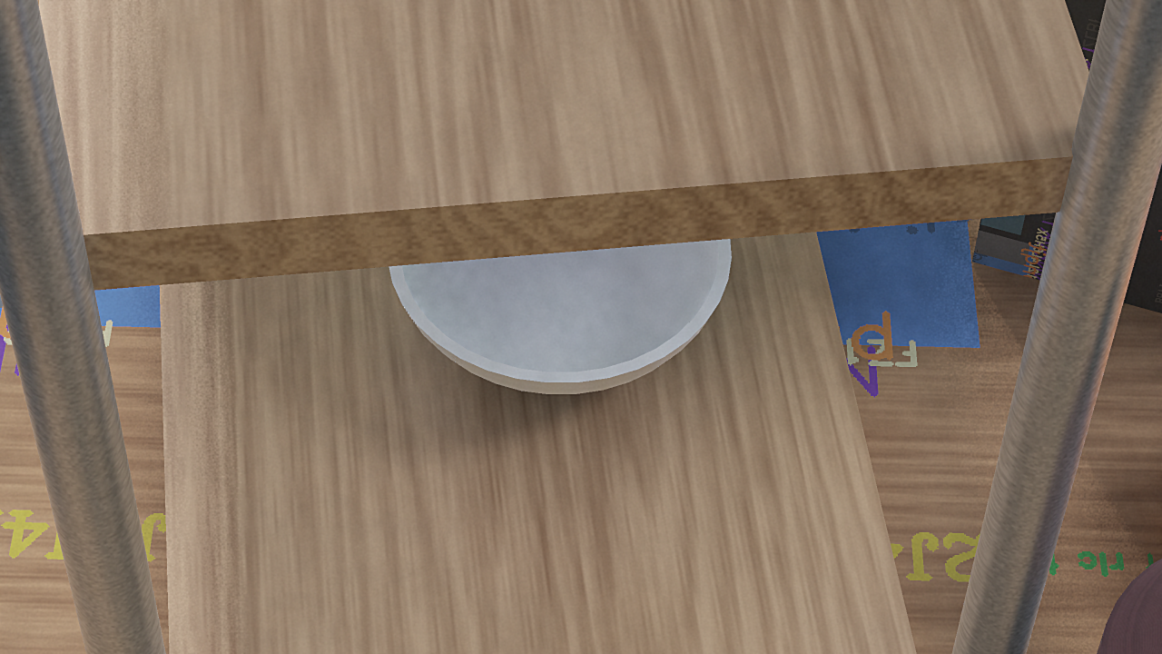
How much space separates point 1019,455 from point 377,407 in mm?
205

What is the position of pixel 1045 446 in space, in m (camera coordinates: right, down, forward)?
(0.078, 0.020, 0.441)

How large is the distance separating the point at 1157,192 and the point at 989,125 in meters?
0.232

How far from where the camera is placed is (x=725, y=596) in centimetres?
57.9

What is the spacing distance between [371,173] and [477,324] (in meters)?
0.233

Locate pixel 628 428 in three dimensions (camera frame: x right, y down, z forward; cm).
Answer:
(1.1, 2.4, 60.8)

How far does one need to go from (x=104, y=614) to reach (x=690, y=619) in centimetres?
16.8

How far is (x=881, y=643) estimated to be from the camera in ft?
1.876

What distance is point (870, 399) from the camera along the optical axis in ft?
2.069

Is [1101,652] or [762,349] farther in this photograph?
[762,349]

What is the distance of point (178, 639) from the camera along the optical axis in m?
0.570

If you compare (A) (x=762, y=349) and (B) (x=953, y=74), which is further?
(A) (x=762, y=349)

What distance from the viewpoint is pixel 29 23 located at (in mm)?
343

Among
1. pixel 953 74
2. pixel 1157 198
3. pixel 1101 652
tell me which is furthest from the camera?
pixel 1157 198

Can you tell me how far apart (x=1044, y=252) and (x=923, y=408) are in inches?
2.07

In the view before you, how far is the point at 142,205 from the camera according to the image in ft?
1.263

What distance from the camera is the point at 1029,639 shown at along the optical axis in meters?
0.493

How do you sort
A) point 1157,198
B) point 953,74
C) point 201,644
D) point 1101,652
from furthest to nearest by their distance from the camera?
1. point 1157,198
2. point 201,644
3. point 1101,652
4. point 953,74

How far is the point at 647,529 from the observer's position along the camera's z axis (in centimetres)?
59.0

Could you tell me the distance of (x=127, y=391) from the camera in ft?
2.061

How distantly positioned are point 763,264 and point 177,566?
162 millimetres

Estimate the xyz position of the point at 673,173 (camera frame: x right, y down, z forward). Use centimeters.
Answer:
(1.4, -2.3, 39.1)
